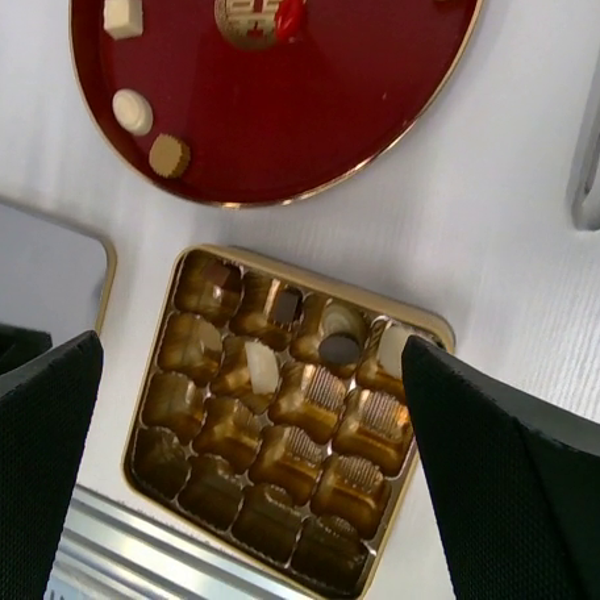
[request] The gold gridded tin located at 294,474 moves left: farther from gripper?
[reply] No.
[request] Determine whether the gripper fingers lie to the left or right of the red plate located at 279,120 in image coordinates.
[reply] Left.
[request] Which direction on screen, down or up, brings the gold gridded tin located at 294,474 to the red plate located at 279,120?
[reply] Up.
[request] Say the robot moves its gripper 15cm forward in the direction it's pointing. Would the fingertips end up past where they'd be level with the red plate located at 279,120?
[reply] No.
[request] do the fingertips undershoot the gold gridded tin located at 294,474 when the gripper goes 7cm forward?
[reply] No.
